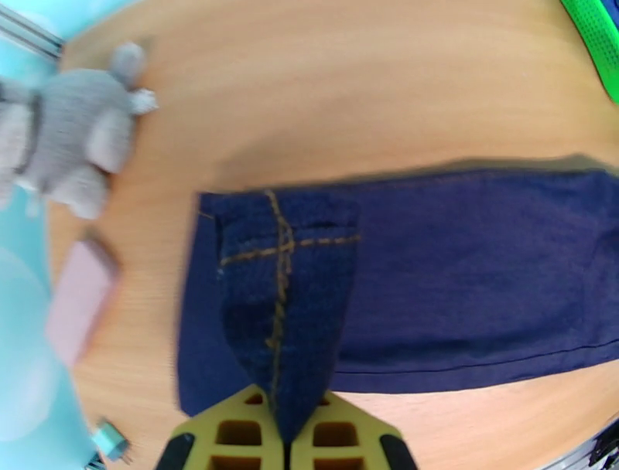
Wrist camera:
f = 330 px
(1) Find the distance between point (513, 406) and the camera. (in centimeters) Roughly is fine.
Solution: About 24 cm.
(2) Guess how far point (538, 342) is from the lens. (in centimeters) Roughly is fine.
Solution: About 23 cm.
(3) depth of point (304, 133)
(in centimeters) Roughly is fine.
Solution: About 28 cm.
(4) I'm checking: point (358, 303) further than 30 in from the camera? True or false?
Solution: False.
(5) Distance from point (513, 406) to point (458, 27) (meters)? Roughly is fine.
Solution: About 0.41 m.
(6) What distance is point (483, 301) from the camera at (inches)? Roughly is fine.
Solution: About 10 in.
